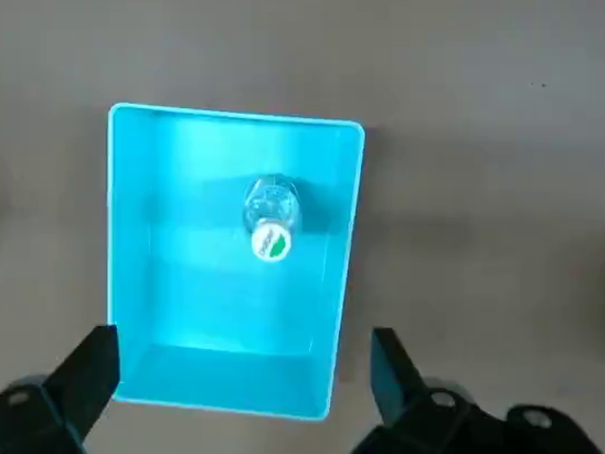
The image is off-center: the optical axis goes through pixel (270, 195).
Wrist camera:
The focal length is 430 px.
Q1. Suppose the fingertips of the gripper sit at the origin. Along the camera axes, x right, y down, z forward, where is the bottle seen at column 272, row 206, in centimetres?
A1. (1.0, -4.0, 24.7)

